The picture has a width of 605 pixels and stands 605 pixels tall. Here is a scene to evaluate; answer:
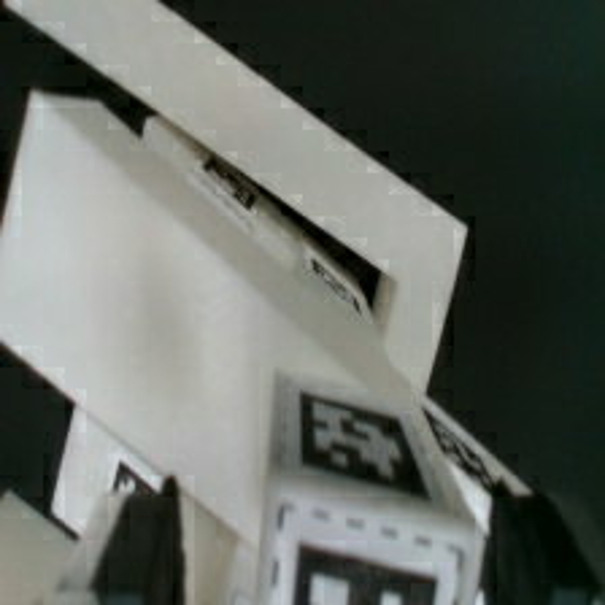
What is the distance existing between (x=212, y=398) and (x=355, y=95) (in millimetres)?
112

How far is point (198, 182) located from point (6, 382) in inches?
4.55

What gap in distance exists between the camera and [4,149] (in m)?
0.178

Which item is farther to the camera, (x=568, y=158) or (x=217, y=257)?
(x=568, y=158)

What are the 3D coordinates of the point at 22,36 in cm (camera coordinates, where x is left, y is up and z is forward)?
(11.5, 6.0, 17.3)

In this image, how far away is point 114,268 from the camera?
8.8 cm

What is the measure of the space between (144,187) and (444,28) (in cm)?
13.3

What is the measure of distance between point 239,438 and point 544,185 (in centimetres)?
15.2

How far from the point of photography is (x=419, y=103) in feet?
0.579

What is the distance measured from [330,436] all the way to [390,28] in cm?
13.1

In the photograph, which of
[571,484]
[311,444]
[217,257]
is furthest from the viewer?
[571,484]

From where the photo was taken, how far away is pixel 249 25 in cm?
17.3

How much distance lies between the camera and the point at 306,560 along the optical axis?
0.057m

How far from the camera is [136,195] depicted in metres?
0.086

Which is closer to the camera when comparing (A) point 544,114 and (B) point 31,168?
(B) point 31,168

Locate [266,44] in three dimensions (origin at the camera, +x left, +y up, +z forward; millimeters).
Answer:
(17, 58, 174)

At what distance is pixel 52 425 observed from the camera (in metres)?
0.192

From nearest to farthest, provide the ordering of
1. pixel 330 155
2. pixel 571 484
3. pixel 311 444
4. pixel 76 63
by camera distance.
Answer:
pixel 311 444
pixel 330 155
pixel 76 63
pixel 571 484

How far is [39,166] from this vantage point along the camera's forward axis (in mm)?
85

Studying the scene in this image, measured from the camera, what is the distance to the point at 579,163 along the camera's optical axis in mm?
180

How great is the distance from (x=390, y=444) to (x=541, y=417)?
15.1 cm

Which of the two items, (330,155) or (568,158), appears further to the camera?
(568,158)

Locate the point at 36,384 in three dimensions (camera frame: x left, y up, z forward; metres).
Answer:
(0.120, -0.022, 0.190)
